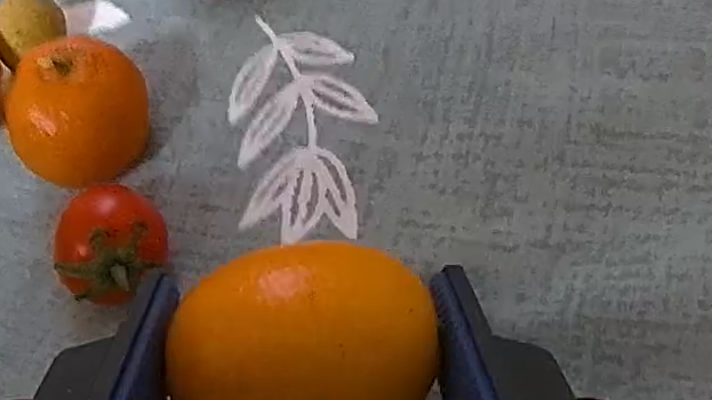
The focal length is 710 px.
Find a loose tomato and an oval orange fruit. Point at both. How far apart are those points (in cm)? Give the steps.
Loose tomato: at (111, 245), depth ≈ 14.1 cm
Oval orange fruit: at (302, 359), depth ≈ 9.5 cm
Offset in the image plane ≈ 4.0 cm
Depth offset = 14.1 - 9.5 = 4.6 cm
Distance = √(offset in the image plane² + depth offset²) = √(4.0² + 4.6²) = 6.1 cm
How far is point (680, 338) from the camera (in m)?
0.11
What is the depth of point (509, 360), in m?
0.09
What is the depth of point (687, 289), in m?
0.11
